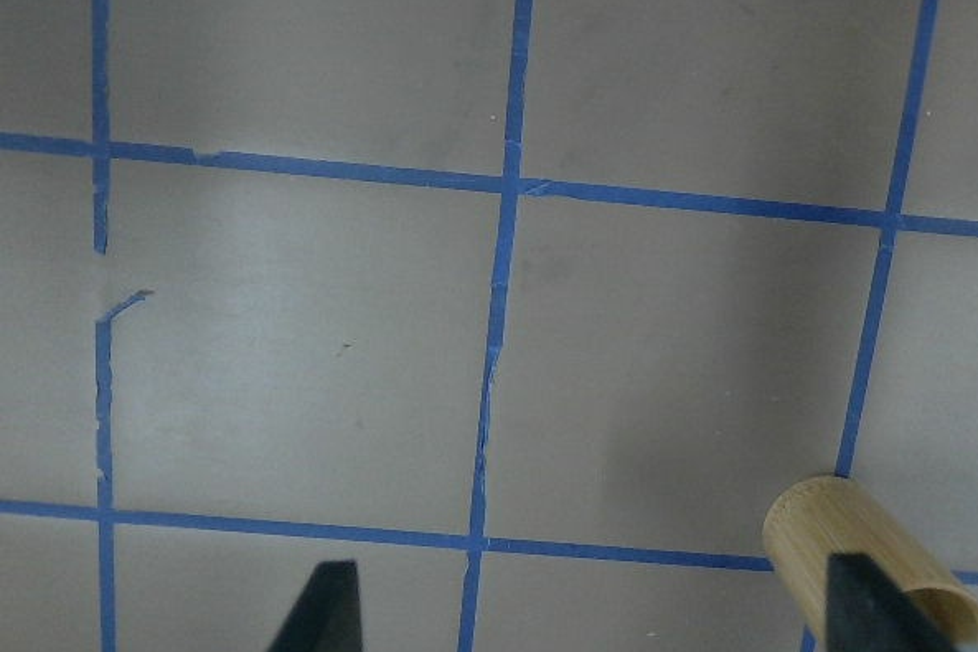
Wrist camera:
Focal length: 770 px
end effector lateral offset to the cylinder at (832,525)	Right by 0.166 metres.
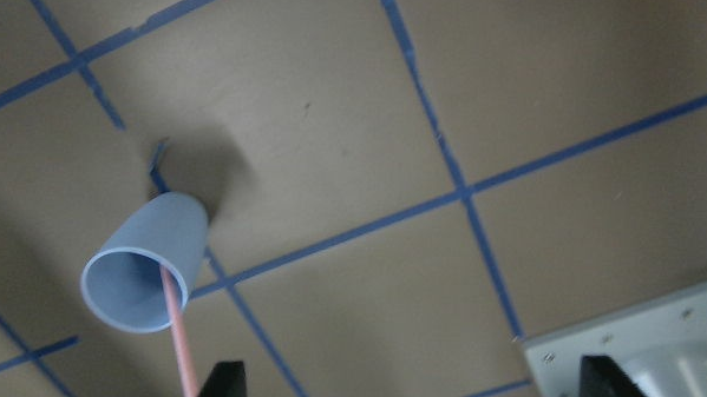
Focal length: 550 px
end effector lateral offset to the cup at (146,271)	Left by 0.191 metres.
